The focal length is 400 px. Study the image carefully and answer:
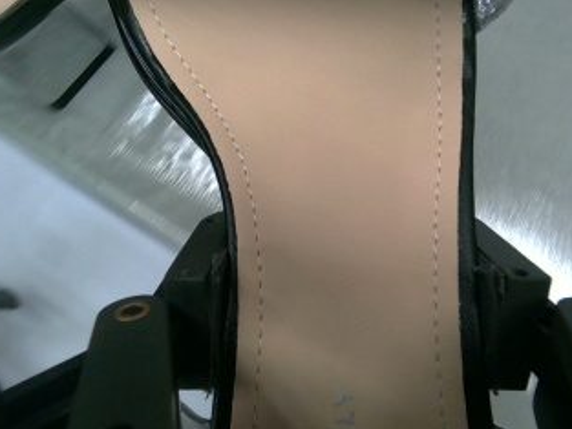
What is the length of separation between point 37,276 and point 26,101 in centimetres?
27.3

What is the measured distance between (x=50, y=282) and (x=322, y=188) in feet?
1.46

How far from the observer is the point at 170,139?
201mm

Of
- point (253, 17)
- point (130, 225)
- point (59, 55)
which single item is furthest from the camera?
point (130, 225)

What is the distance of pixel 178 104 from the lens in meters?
0.07

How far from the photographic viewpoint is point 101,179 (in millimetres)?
194

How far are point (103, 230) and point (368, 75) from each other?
0.41 m

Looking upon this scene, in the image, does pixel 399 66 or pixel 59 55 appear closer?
pixel 399 66

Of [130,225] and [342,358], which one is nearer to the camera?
[342,358]

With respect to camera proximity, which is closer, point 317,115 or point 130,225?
point 317,115

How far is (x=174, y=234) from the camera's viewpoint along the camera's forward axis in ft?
0.57

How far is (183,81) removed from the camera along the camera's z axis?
0.07 metres

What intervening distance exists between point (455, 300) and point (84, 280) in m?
0.42

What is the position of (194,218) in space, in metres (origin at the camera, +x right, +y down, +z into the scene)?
(-0.040, 0.002, 0.179)

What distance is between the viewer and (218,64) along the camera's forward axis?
2.70 inches

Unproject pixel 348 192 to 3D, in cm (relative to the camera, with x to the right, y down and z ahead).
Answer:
(1.1, -0.4, 6.9)

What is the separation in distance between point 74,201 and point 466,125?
451mm

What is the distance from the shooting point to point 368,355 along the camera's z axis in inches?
2.67

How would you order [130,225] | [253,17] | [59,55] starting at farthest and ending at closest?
[130,225]
[59,55]
[253,17]

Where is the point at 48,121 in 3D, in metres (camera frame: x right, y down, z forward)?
(-0.127, -0.050, 0.217)

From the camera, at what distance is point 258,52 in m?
0.07

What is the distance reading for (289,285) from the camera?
70mm

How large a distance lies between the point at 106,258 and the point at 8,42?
262 millimetres
